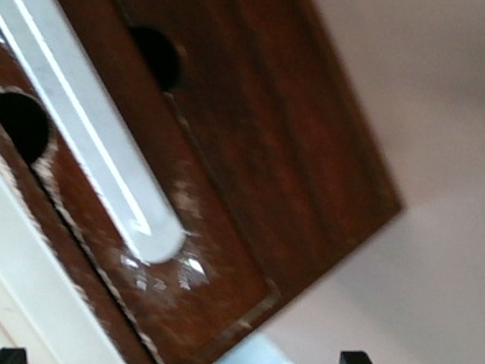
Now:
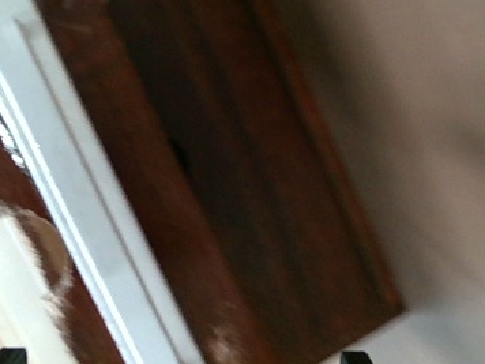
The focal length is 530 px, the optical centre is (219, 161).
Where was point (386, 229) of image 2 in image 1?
[391, 119]
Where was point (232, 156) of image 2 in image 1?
[230, 46]
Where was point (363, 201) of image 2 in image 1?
[363, 93]
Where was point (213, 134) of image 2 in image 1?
[208, 20]
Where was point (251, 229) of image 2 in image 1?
[255, 129]
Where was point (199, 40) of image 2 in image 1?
out of view
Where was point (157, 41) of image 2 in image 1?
out of view
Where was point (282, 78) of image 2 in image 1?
out of view
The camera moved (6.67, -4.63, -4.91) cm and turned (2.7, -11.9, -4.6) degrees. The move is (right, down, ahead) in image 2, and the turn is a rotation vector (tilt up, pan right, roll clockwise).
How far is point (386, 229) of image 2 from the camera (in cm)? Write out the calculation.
In image 1: (391, 119)
Lens distortion: small
With the camera's turn undone = (391, 119) rotated by (-2.7, 11.9, 4.6) degrees = (525, 161)
Shift in x = 525 - 386 = 139 px
Pixels from centre = 525 - 219 = 306 px
Depth = (focal length * move right - pixels from centre * move ahead) / shift = (530 * 6.67 - 306 * (-4.91)) / 139 = (3535.1 - (-1502.46)) / 139 = 5037.56 / 139 = 36.2 cm
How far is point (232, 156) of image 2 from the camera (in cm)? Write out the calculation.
In image 1: (230, 46)
Lens distortion: small
With the camera's turn undone = (230, 46) rotated by (-2.7, 11.9, 4.6) degrees = (350, 75)
Shift in x = 350 - 232 = 118 px
Pixels from centre = 350 - 219 = 131 px
Depth = (focal length * move right - pixels from centre * move ahead) / shift = (530 * 6.67 - 131 * (-4.91)) / 118 = (3535.1 - (-643.21)) / 118 = 4178.31 / 118 = 35.4 cm
